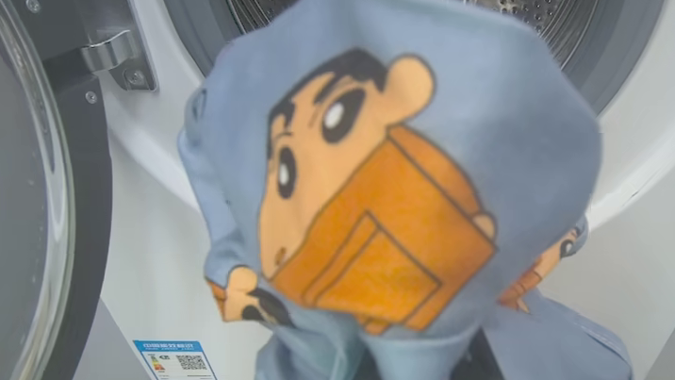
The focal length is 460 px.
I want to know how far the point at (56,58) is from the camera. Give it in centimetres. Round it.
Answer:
The depth is 29 centimetres.
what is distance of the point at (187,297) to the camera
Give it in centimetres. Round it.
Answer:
About 45 centimetres from the camera.
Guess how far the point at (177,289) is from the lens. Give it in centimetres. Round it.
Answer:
Estimated at 44 centimetres.
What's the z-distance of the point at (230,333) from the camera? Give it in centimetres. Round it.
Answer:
Approximately 47 centimetres.
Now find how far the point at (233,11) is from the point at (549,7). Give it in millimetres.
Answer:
Best guess: 217 millimetres.
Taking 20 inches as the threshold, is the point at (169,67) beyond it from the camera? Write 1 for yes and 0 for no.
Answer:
0
